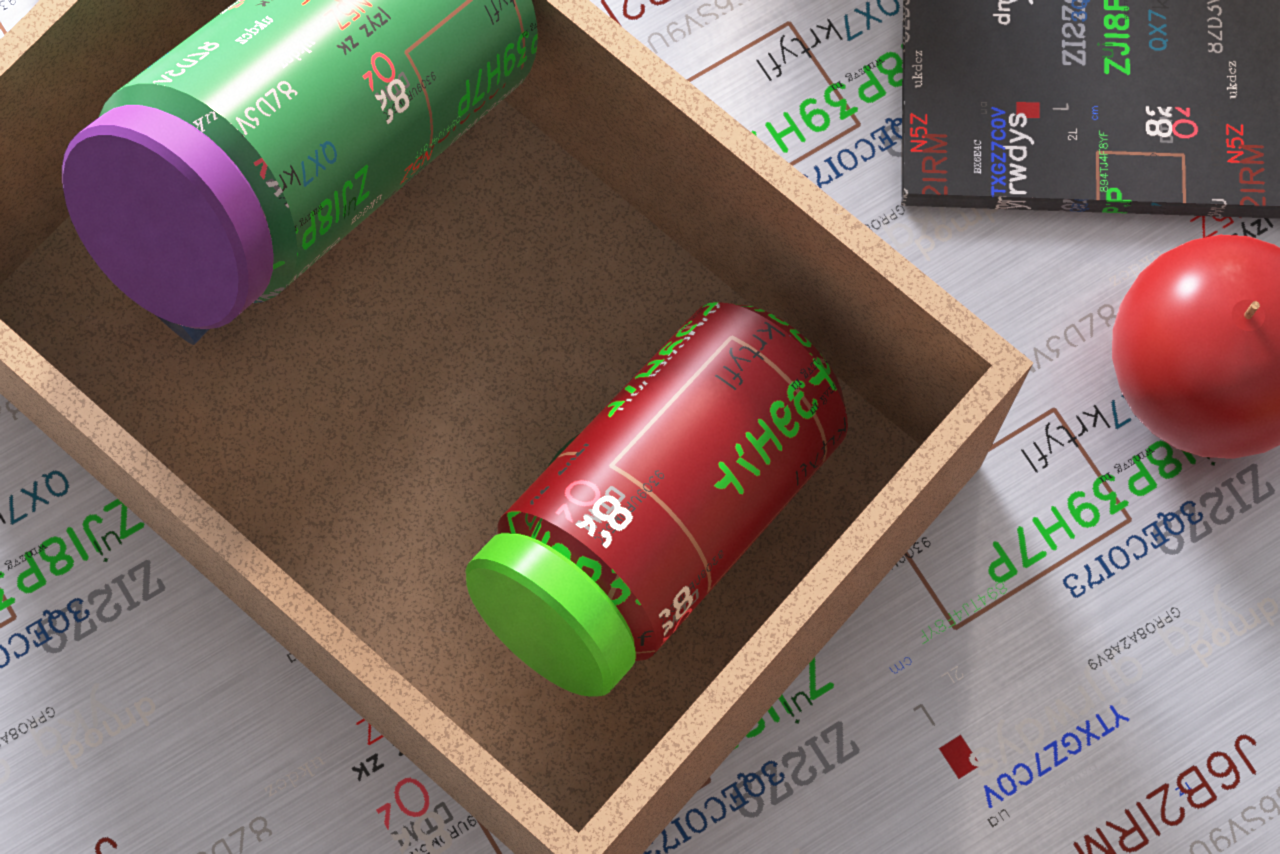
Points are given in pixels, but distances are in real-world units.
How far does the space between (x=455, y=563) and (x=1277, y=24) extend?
1.124ft

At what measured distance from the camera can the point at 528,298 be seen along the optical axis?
923 millimetres

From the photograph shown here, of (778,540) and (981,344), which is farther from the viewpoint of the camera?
(778,540)

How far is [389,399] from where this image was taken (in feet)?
2.997

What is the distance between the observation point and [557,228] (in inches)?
36.63

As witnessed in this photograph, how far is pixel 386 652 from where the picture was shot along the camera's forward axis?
0.890 m

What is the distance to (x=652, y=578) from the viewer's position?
0.802 meters

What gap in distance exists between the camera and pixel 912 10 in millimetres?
946

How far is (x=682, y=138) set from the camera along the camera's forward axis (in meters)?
0.837

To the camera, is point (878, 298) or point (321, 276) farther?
point (321, 276)

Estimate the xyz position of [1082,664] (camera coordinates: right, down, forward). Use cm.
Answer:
(14.6, 7.8, 89.4)

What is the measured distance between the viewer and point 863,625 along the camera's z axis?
89.7 cm

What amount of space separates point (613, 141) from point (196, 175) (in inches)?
7.66

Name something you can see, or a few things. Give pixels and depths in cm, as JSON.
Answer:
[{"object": "jar", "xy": [279, 140], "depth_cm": 74.8}]

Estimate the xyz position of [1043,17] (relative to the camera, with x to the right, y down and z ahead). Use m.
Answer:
(0.141, -0.143, 0.946)

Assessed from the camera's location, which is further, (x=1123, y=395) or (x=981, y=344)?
(x=1123, y=395)

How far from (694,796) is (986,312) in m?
0.194

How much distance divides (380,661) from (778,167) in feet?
0.622
